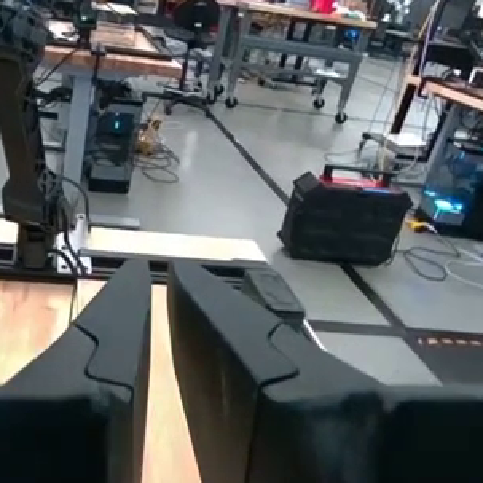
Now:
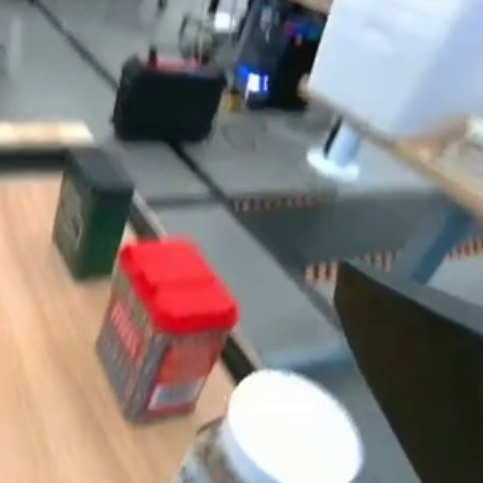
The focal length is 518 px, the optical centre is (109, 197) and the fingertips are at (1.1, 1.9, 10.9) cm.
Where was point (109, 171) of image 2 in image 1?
[281, 293]
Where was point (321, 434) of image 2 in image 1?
out of view
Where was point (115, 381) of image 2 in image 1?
out of view
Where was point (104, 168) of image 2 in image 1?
[277, 289]
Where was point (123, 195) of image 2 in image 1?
[295, 317]
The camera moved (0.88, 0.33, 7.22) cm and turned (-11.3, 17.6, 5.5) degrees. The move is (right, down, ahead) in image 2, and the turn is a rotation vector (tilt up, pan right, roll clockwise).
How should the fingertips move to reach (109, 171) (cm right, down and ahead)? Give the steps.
Match in image 1: (281, 293)
Lens distortion: small, but there's too little parallax to triangulate reliably
Estimated depth ≈ 35.1 cm
Right of the camera = (x - centre x) · depth / focal length = (109 - 109) · 35.1 / 518 = 0.0 cm
Down from the camera = (y - centre y) · depth / focal length = (171 - 197) · 35.1 / 518 = -1.8 cm
From the fingertips = (right, down, depth) - fingertips = (0.0, -1.8, 35.1) - (1.1, 1.9, 10.9) = (-1.1, -3.7, 24.2) cm
Between the fingers? no
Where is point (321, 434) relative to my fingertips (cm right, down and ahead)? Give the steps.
Match in image 1: out of view, so can't triangulate
Estimated depth ≈ 17.5 cm
Right of the camera = (x - centre x) · depth / focal length = (321 - 109) · 17.5 / 518 = 7.2 cm
Down from the camera = (y - centre y) · depth / focal length = (434 - 197) · 17.5 / 518 = 8.0 cm
From the fingertips = (right, down, depth) - fingertips = (7.2, 8.0, 17.5) - (1.1, 1.9, 10.9) = (6.1, 6.1, 6.6) cm
Between the fingers? no
